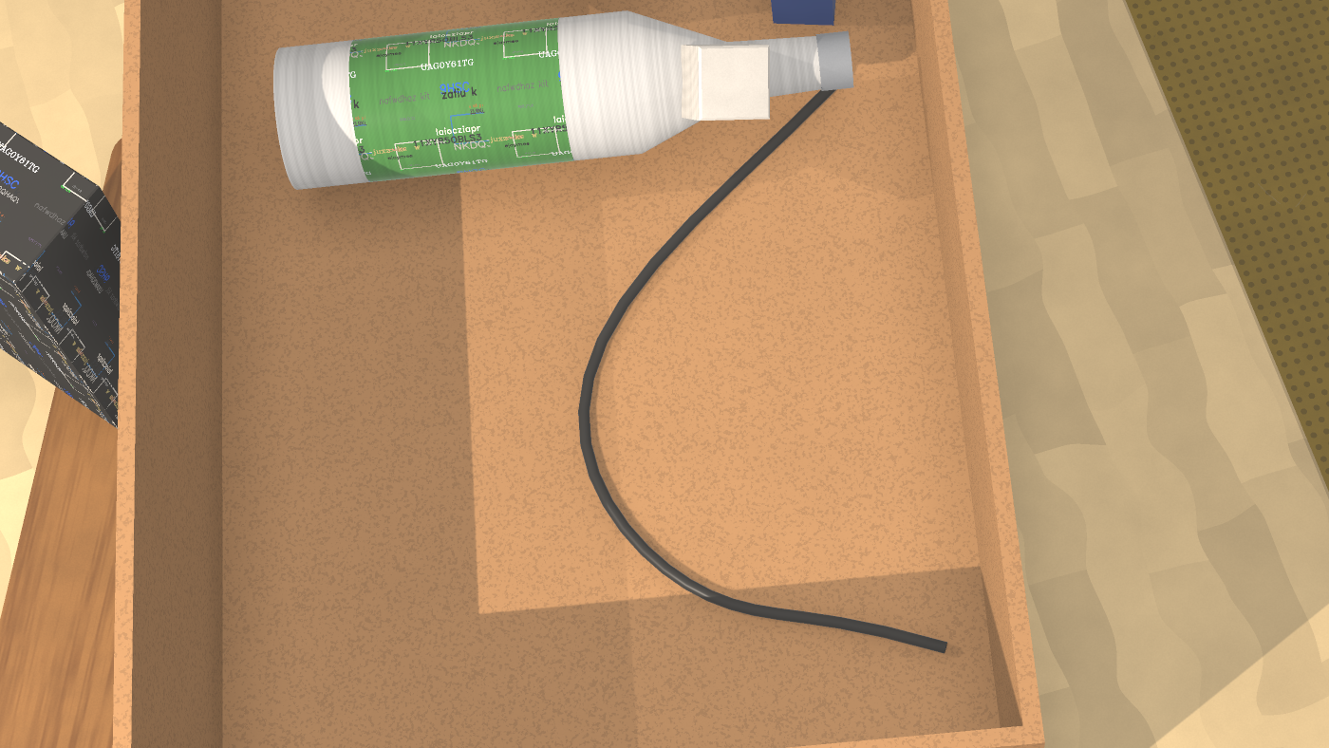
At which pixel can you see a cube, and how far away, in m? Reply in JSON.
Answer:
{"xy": [725, 82], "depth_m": 1.376}

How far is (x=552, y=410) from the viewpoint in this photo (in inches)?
55.20

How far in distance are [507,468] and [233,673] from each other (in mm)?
173

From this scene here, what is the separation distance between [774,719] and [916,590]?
0.317 ft

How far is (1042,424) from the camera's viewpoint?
1.379 m

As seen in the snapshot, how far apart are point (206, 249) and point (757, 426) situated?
305 mm

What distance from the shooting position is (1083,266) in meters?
1.413

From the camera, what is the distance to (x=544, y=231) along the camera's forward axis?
1.445 m

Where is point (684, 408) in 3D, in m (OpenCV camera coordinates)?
(0.011, 0.018, 1.396)

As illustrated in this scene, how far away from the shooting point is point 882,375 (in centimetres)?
139.3

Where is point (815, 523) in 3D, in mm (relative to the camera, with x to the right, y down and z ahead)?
(76, 76, 1364)

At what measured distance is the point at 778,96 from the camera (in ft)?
4.808

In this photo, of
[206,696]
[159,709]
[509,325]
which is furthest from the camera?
[509,325]

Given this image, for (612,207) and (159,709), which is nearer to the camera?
(159,709)

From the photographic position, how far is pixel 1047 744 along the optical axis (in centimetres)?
131.2

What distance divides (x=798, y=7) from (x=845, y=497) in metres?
0.280

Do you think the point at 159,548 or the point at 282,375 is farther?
the point at 282,375

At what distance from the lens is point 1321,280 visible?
225.5 centimetres
